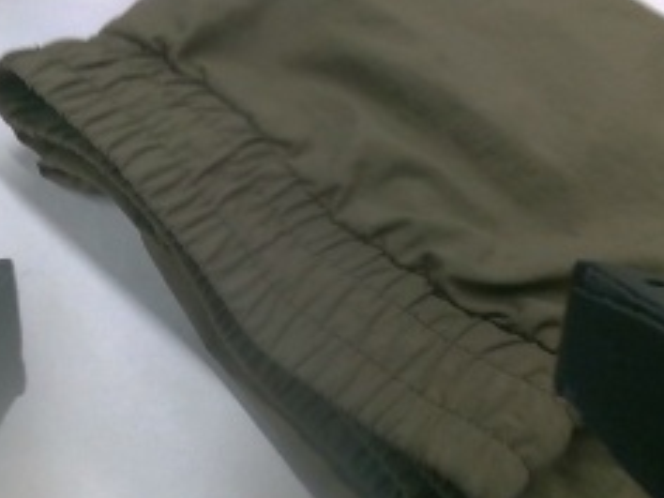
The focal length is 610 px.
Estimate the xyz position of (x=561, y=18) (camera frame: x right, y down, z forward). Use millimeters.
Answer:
(93, -95, 268)

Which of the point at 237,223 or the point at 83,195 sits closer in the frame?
the point at 237,223

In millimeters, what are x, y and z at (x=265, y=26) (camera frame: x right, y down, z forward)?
(-24, -78, 214)

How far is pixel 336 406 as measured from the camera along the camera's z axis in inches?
5.63

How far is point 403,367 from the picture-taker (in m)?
0.151

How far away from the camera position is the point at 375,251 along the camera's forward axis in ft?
0.577

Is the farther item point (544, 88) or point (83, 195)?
point (544, 88)

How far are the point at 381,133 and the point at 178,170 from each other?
6.7 centimetres

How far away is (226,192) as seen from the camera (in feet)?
0.559

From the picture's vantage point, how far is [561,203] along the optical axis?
195 mm

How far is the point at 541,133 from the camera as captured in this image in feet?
0.689

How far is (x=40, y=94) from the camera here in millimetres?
171

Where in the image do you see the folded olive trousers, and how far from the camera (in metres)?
[510,119], 0.210 metres

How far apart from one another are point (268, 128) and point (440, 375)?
0.293ft

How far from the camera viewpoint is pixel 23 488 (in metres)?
0.139

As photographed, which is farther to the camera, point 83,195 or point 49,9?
point 49,9

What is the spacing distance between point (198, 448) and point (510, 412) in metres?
0.076

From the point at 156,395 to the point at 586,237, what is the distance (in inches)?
5.10
